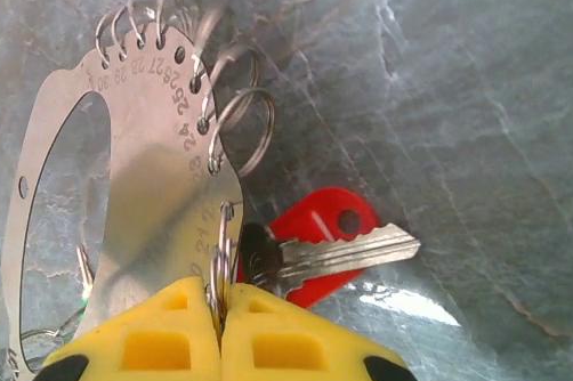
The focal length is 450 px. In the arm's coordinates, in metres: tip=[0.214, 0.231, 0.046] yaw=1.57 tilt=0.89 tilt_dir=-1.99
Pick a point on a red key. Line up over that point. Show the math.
Red key: pixel (312, 217)
Spot straight below the gripper: (312, 268)
Offset right in the image ≈ -0.002 m
Offset up in the image ≈ 0.012 m
Image right, in the arm's axes = (cos(yaw), sin(yaw)) = (cos(1.57), sin(1.57)) = (0.001, 1.000)
Image up, in the arm's axes = (-sin(yaw), cos(yaw)) = (-1.000, 0.001)
Move = offset right × image right + offset up × image up = -0.002 × (0.001, 1.000) + 0.012 × (-1.000, 0.001) = (-0.012, -0.002) m
New position = tip + move = (0.214, 0.231) + (-0.012, -0.002) = (0.202, 0.229) m
Length of the move = √((-0.012)² + (-0.002)²) = 0.012 m
Lined up to begin with (within 0.02 m)? 0.012 < 0.02, so yes
